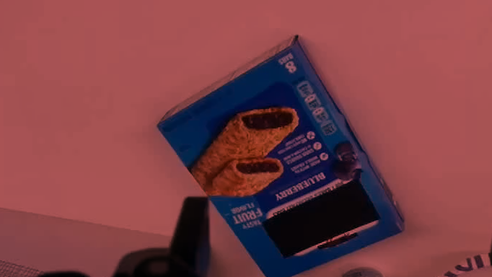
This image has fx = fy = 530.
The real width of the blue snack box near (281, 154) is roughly 0.148 m.
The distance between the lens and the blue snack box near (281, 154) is 0.464 m.
